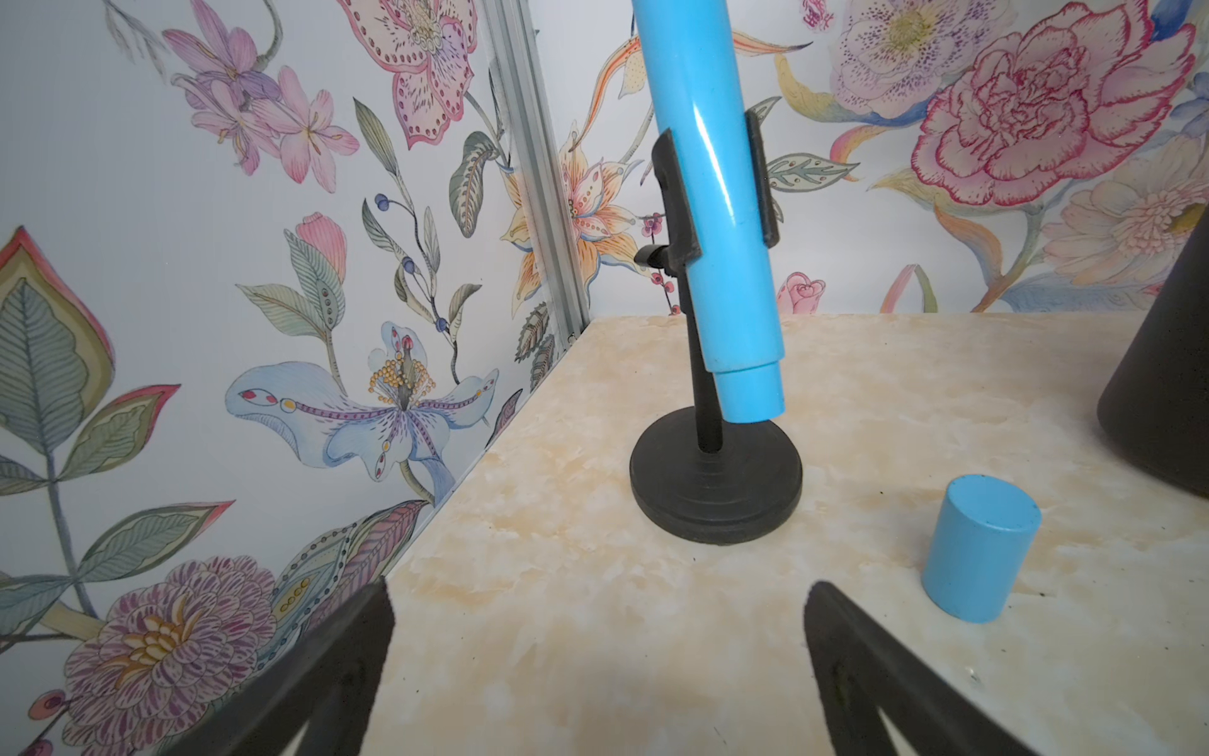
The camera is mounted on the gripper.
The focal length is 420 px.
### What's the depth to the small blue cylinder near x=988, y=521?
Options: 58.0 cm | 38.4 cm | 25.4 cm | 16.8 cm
16.8 cm

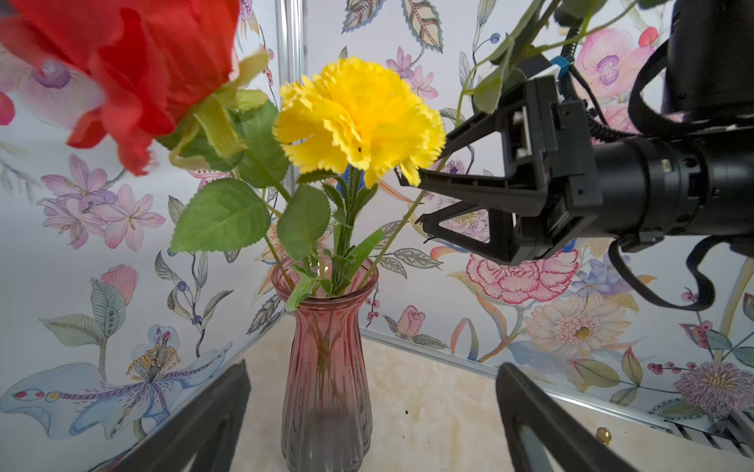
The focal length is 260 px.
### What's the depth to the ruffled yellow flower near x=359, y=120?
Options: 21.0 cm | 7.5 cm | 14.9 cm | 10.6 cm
10.6 cm

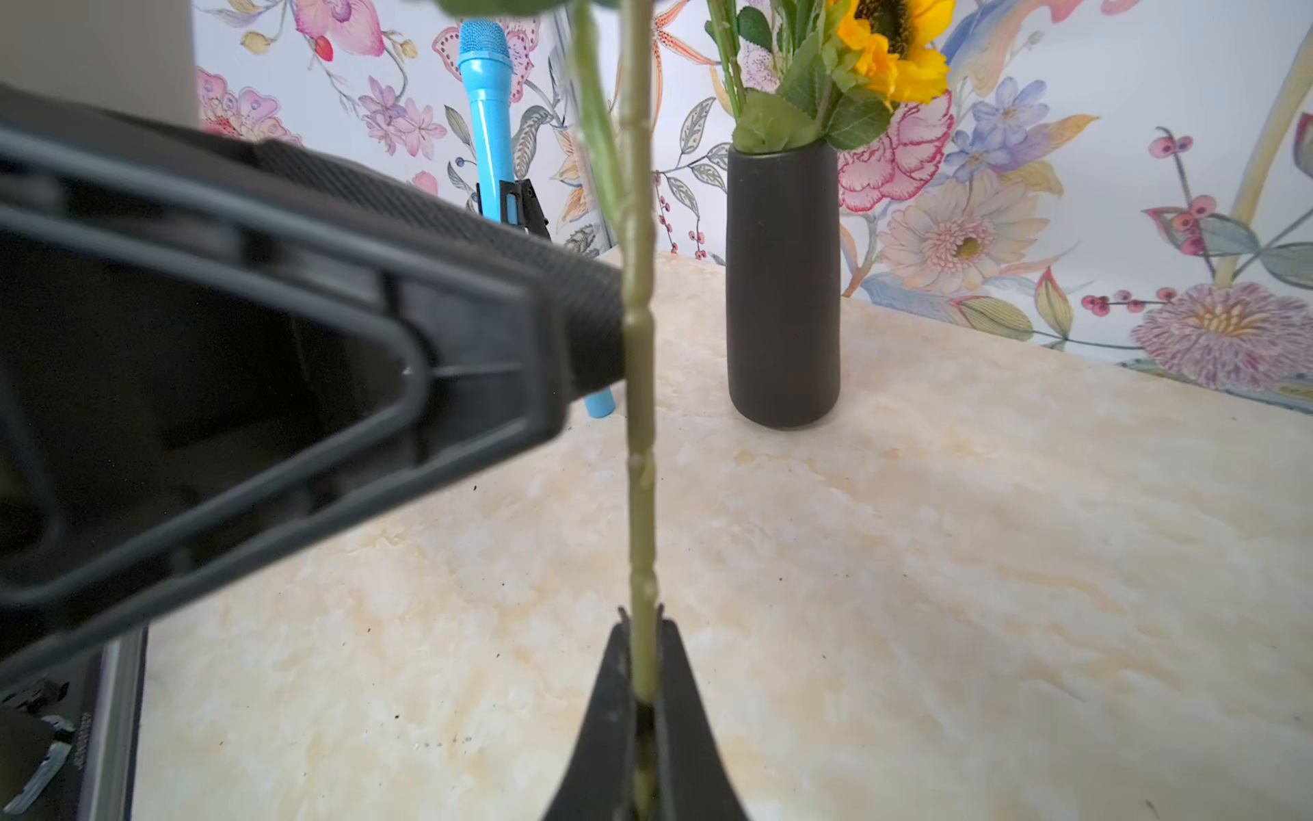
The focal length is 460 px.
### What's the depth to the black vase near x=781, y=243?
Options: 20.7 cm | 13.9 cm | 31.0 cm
31.0 cm

